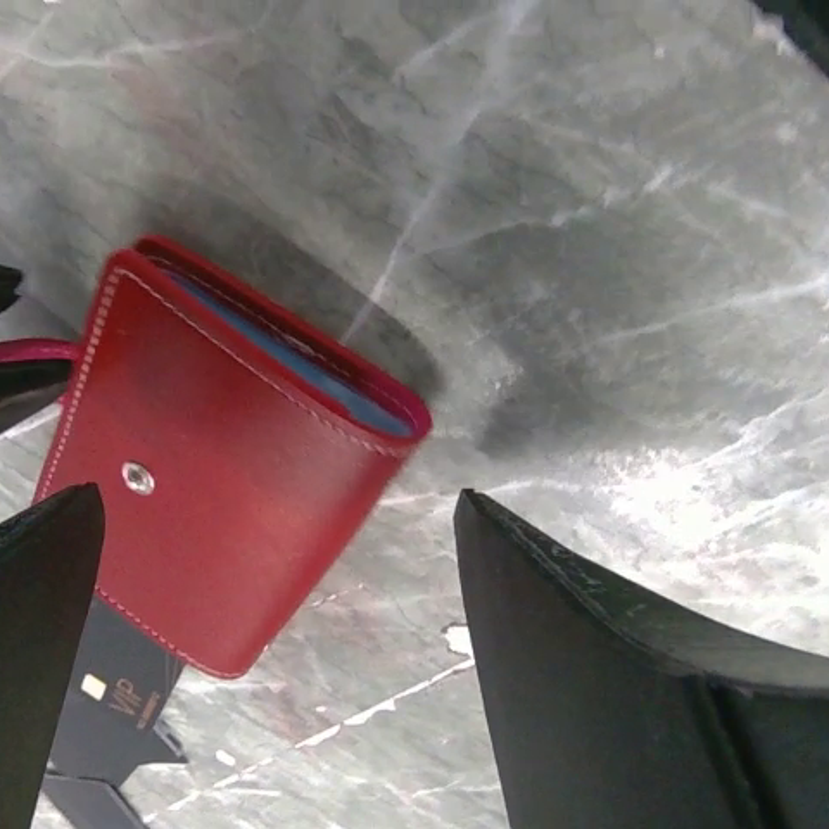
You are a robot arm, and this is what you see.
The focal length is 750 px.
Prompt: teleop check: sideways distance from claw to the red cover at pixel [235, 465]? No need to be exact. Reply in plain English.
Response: Best guess: 0.01 metres left.

